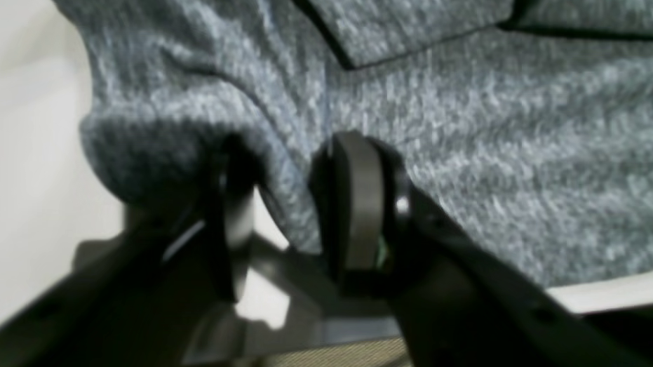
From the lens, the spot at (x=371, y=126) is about 12cm away.
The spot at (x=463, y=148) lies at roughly 12cm from the camera.
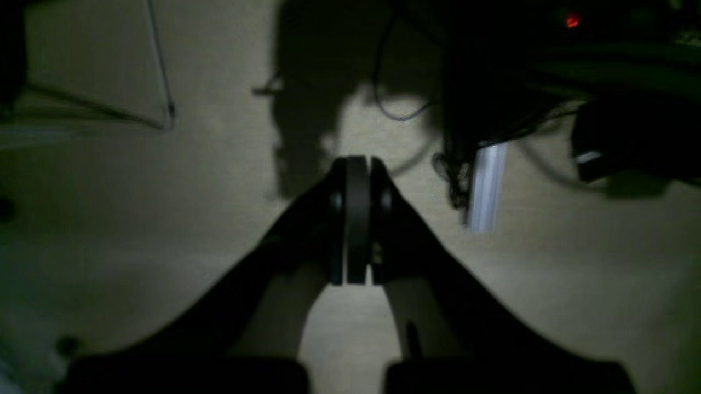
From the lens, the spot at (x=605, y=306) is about 82cm away.
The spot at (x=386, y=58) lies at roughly 63cm from the camera.
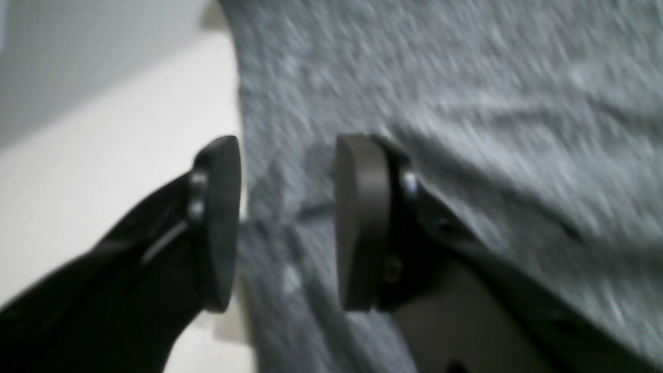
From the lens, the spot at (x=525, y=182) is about 15cm away.
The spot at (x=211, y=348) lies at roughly 18cm from the camera.
